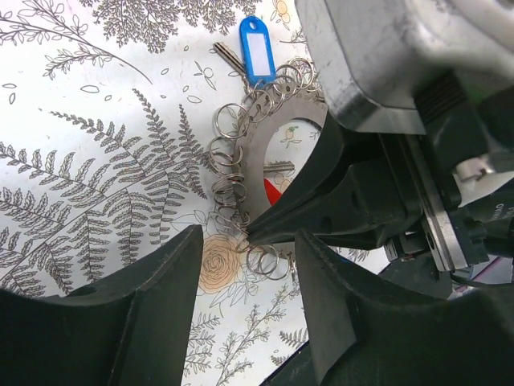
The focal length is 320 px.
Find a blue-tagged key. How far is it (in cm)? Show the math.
Location: (259, 64)
Edge pixels: (250, 16), (263, 85)
Size in pixels = √((263 − 250)² + (85 − 16)²) = 70 px
True size ≈ 4.7 cm
Depth = focal length × true size ÷ size in pixels = 320 × 4.7 ÷ 70 = 21.5 cm
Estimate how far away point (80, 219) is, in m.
0.16
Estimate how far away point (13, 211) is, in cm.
14.7
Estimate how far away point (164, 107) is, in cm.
18.7
